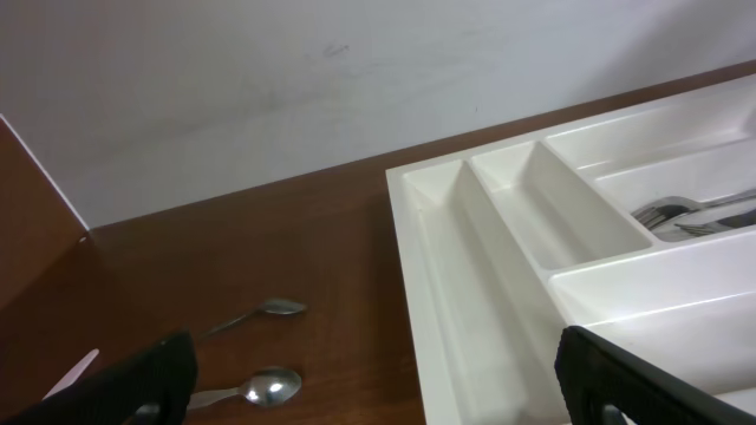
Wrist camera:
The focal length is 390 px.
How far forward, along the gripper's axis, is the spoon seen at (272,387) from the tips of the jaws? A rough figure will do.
12 centimeters
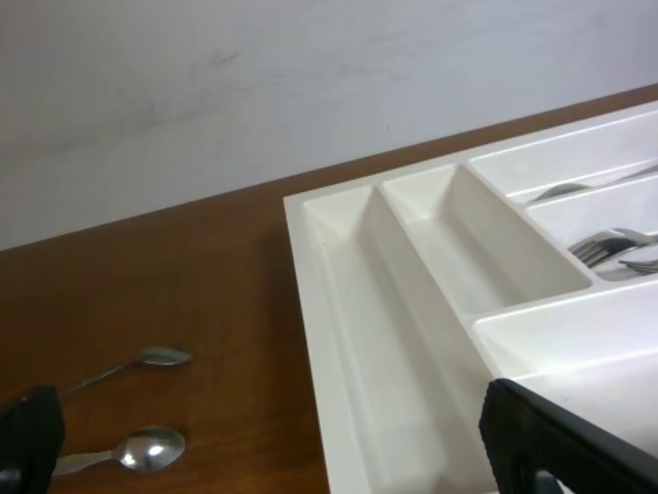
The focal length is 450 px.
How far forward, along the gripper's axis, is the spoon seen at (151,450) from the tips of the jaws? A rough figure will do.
13 centimeters
